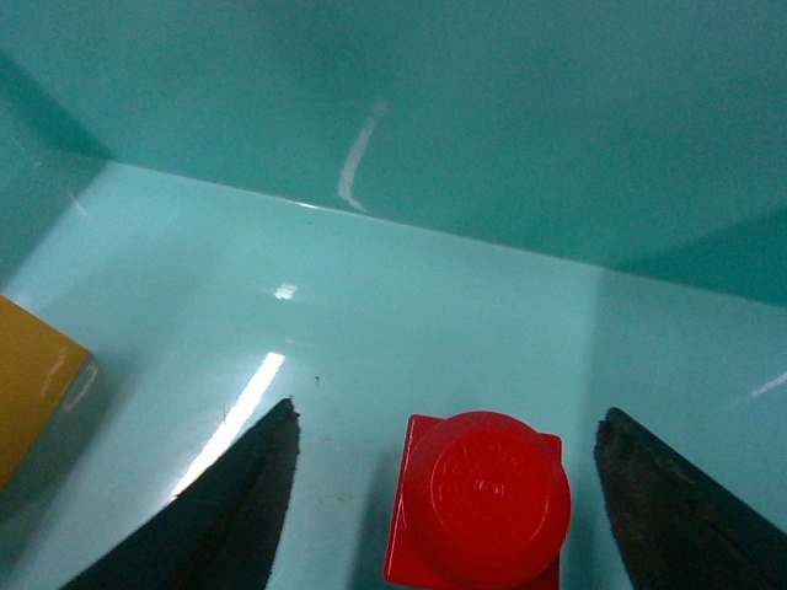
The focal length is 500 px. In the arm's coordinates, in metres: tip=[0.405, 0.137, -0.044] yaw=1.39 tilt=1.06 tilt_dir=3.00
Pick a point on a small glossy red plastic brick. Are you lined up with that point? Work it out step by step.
Small glossy red plastic brick: pixel (480, 504)
Where the gripper would land if it went straight down: (442, 419)
Error right in the picture ≈ 0.006 m
Error up in the picture ≈ -0.019 m
Picture right, in the arm's axes = (cos(yaw), sin(yaw)) = (cos(1.39), sin(1.39)) = (0.180, 0.984)
Picture up, in the arm's axes = (-sin(yaw), cos(yaw)) = (-0.984, 0.180)
Move = error right × picture right + error up × picture up = 0.006 × (0.180, 0.984) + (-0.019) × (-0.984, 0.180) = (0.020, 0.002) m
Target = tip + move = (0.405, 0.137) + (0.020, 0.002) = (0.425, 0.139) m
Length of the move = √(0.020² + 0.002²) = 0.02010 m
Lined up (within 0.02 m)? 0.02010 ≥ 0.02, so no
